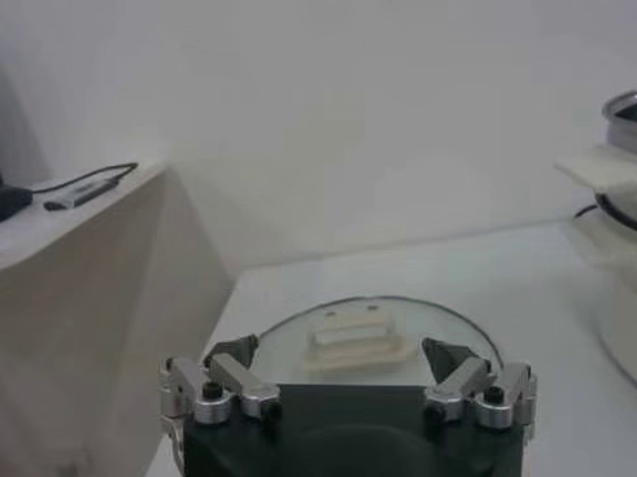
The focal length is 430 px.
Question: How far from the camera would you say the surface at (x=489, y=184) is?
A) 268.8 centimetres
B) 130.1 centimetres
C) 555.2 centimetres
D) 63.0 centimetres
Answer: D

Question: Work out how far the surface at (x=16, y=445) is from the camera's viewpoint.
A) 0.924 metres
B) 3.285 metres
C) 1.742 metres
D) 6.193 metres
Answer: A

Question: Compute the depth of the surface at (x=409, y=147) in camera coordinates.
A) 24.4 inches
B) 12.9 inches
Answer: A

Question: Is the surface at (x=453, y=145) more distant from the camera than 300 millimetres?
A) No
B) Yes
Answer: B

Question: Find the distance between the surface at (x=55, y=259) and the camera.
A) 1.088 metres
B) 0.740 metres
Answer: B

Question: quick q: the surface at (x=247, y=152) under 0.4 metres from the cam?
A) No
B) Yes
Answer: A

